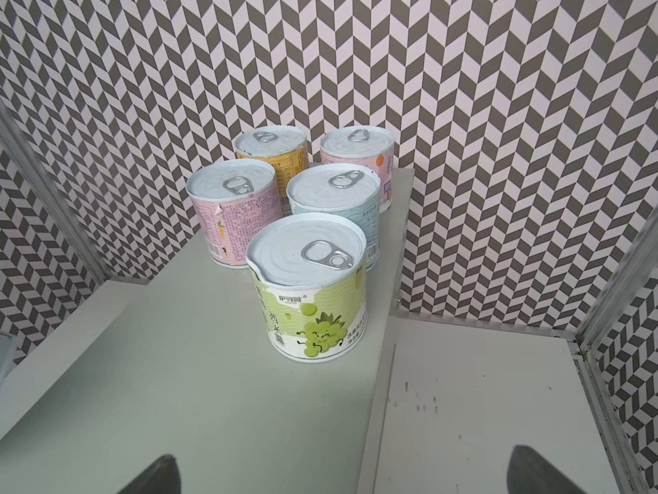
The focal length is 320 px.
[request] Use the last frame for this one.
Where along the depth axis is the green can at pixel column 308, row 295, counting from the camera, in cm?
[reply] 17.7 cm
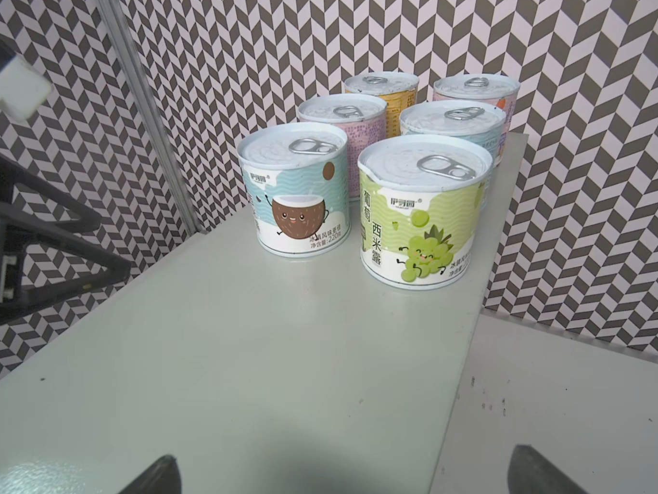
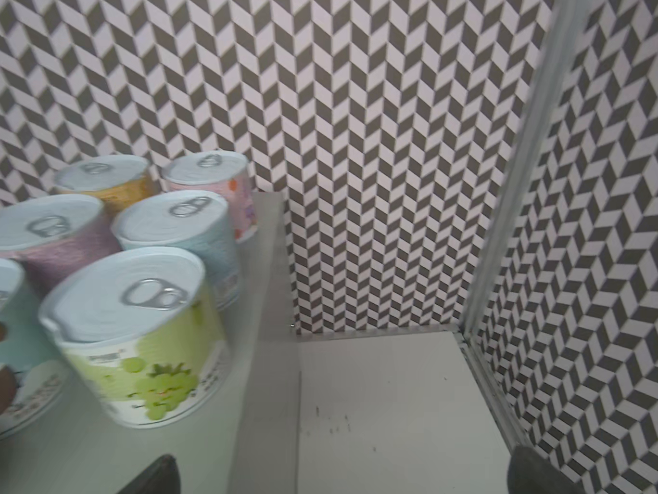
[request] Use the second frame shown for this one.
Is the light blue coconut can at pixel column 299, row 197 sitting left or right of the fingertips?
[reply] Left
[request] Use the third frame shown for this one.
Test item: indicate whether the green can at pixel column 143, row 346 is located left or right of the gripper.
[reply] Left
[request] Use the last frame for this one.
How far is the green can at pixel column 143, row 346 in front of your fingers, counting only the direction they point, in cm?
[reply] 5.8 cm
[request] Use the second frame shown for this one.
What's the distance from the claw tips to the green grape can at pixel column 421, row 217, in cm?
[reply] 12.5 cm
